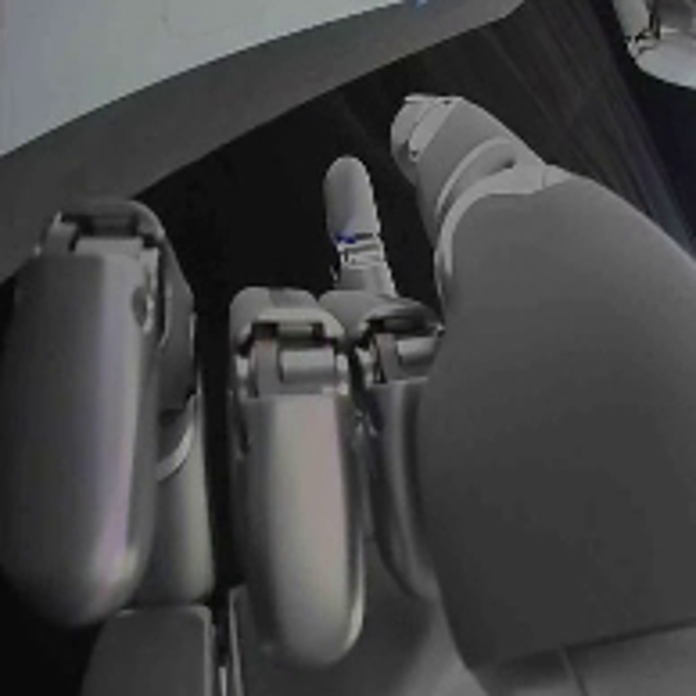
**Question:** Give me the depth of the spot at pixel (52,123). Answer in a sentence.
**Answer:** Seen from the camera, the spot at pixel (52,123) lies at a depth of 160 millimetres.

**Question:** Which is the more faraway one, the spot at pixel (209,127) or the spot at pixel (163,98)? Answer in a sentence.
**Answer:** Of the spot at pixel (209,127) and the spot at pixel (163,98), the more remote from the camera is the spot at pixel (209,127).

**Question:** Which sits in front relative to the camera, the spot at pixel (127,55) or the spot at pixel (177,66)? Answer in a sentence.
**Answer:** Between the spot at pixel (127,55) and the spot at pixel (177,66), the one more in the foreground is the spot at pixel (127,55).

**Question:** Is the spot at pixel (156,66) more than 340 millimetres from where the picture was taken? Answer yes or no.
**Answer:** No.

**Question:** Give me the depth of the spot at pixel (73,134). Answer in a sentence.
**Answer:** The picture puts the spot at pixel (73,134) at a depth of 189 millimetres.

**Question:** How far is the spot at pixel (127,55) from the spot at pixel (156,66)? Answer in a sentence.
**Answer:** The segment joining the spot at pixel (127,55) and the spot at pixel (156,66) has a length of 22 millimetres.

